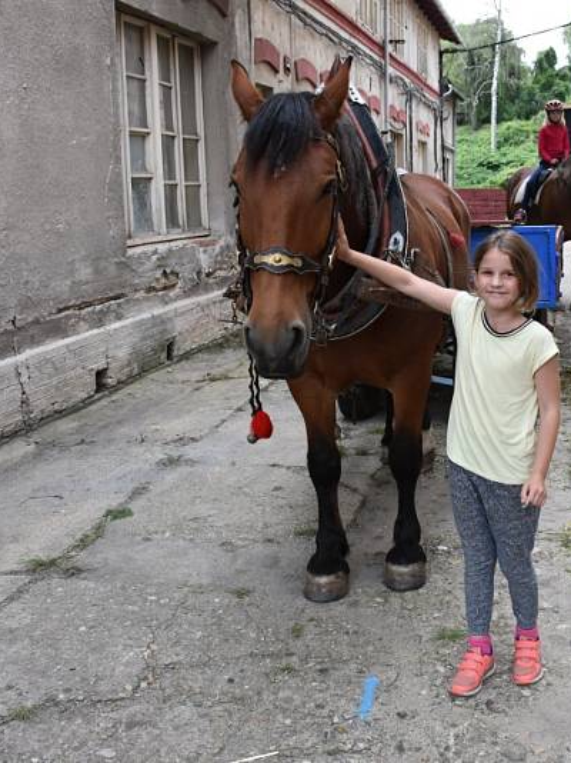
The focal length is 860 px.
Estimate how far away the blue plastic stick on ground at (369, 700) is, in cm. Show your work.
Opposite edges: (373, 675), (363, 719)
Physical span ≈ 14.0 cm
Span in the image = √((373 − 363)² + (719 − 675)²) = 45 px
Depth = focal length × physical span / span in the image = 860 × 14.0 / 45 = 267.6 cm
